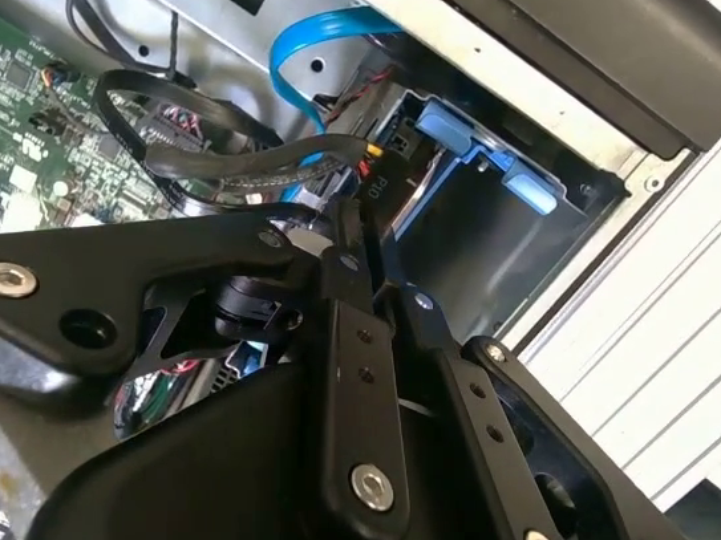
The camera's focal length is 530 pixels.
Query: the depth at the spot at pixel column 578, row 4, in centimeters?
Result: 12.8
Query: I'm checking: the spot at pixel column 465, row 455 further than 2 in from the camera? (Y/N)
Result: Y
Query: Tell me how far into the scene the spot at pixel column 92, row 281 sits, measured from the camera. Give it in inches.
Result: 3.0
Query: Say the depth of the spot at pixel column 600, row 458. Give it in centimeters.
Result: 9.9
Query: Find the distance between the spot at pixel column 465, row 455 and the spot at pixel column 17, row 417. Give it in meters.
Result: 0.062
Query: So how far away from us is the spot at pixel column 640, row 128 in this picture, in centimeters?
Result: 13.9
